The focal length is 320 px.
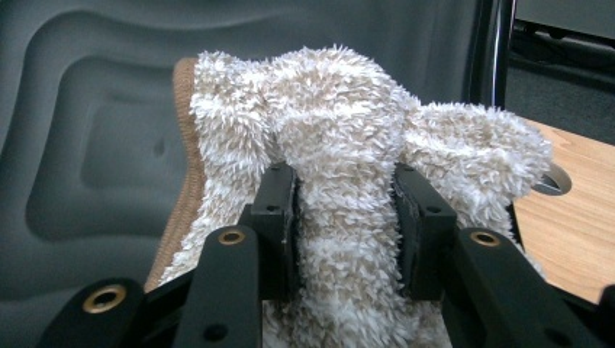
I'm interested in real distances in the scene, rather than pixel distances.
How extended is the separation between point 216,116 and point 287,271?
0.230 feet

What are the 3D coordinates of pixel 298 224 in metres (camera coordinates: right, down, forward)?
(-0.003, 0.015, 0.092)

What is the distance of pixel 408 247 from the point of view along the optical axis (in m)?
0.082

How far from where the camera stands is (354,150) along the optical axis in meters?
0.098

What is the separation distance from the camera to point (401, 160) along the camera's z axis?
12.1cm

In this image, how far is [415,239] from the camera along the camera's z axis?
79 millimetres

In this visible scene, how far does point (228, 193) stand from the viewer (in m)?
0.120

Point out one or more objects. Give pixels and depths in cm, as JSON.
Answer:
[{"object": "fluffy cloth", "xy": [348, 131], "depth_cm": 10.3}]

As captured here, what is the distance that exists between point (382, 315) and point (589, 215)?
12.27 inches

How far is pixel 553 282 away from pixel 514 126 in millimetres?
198

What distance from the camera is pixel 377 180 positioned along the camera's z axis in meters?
0.095

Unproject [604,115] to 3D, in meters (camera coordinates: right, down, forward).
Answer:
(1.207, -0.237, 1.273)

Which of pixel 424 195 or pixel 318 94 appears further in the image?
pixel 318 94

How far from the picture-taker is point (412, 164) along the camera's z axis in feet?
0.383

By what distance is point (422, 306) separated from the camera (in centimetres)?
8.4

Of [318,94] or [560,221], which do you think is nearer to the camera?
[318,94]

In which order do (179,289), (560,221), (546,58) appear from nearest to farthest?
(179,289) < (560,221) < (546,58)

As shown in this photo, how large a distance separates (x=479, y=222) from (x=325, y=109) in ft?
0.203
